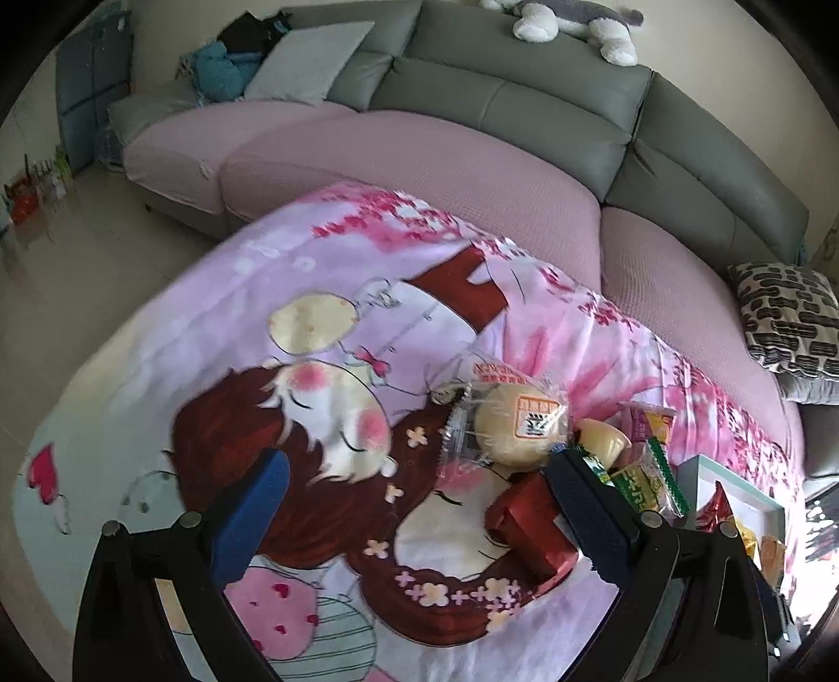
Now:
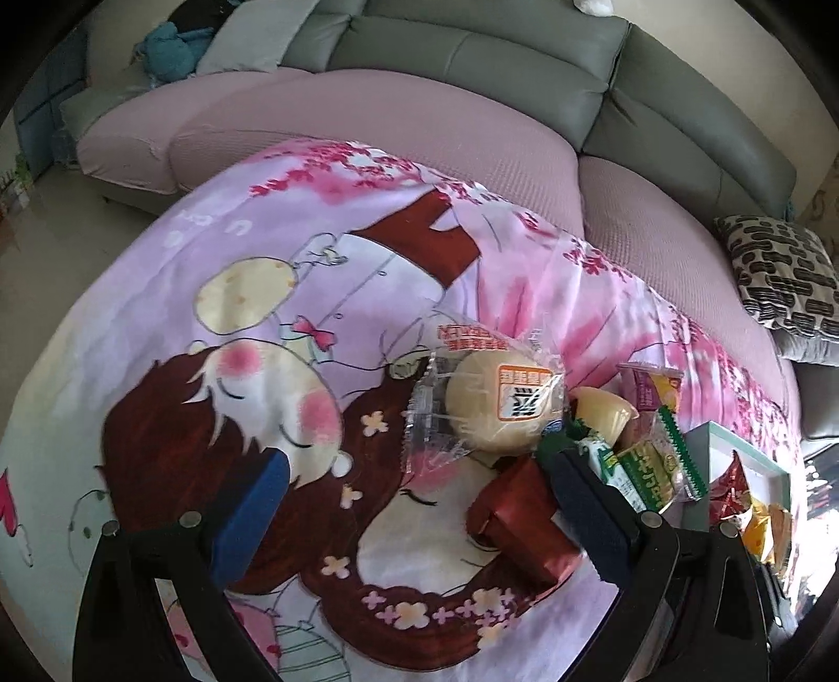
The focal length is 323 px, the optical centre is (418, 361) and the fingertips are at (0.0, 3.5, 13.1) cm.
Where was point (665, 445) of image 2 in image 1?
[653, 469]
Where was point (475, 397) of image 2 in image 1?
[499, 419]
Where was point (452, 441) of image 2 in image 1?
[478, 454]
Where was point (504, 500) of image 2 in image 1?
[516, 503]
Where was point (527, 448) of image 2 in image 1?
[536, 464]
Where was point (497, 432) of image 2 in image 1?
[513, 446]
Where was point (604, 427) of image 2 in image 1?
[601, 452]
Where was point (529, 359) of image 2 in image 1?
[542, 393]
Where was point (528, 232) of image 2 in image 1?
[549, 286]
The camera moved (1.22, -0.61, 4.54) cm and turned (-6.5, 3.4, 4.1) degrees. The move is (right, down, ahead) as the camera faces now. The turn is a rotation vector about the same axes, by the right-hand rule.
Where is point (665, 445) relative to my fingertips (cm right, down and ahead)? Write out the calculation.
Match in image 1: (653, 469)
Lens distortion: too large to triangulate
Estimated depth ≈ 14.6 cm
Right of the camera ≈ 14.7 cm
Down from the camera ≈ 5.0 cm
Offset = (right, down, depth) - fingertips = (14.7, 5.0, 14.6) - (0.0, 3.5, 13.1) = (14.7, 1.5, 1.5) cm
If I closed now, would that point be between the fingertips? no
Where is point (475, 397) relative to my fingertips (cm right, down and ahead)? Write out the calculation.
Match in image 1: (499, 419)
Lens distortion: too large to triangulate
Estimated depth ≈ 13.9 cm
Right of the camera = (x - centre x) · depth / focal length = (475 - 418) · 13.9 / 323 = 2.5 cm
Down from the camera = (y - centre y) · depth / focal length = (397 - 361) · 13.9 / 323 = 1.5 cm
Offset = (right, down, depth) - fingertips = (2.5, 1.5, 13.9) - (0.0, 3.5, 13.1) = (2.5, -2.0, 0.8) cm
If I closed now, would that point be between the fingertips? maybe
